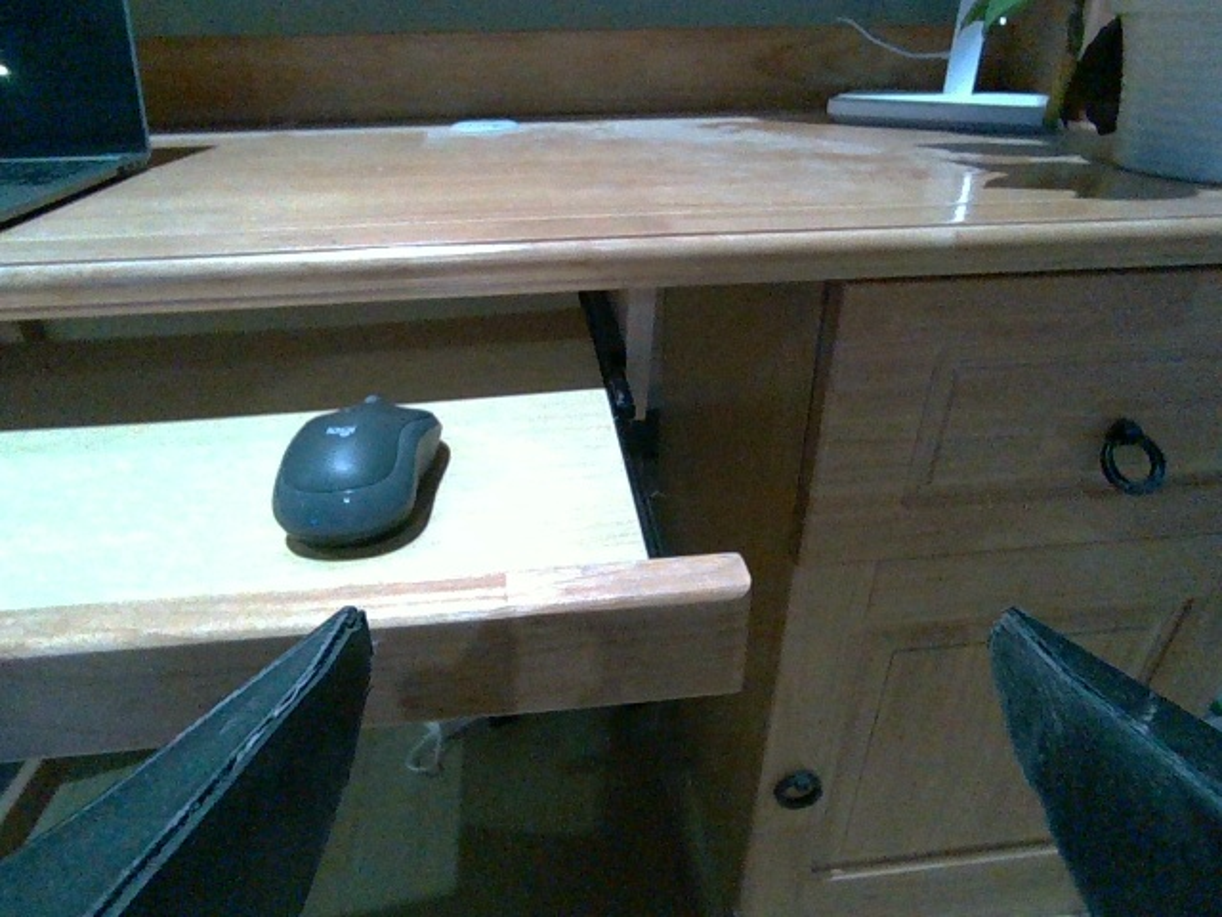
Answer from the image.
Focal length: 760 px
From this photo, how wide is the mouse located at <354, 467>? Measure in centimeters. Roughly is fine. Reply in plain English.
I'd put it at 5 cm.
